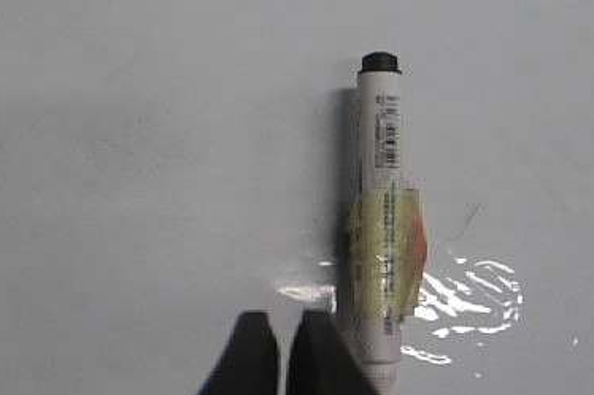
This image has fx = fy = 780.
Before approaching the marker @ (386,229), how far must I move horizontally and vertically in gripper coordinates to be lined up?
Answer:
The gripper should go 3.6 centimeters to the right and 4.6 centimeters down.
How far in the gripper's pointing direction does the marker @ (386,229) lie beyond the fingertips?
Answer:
Roughly 13.8 centimeters ahead of the tips.
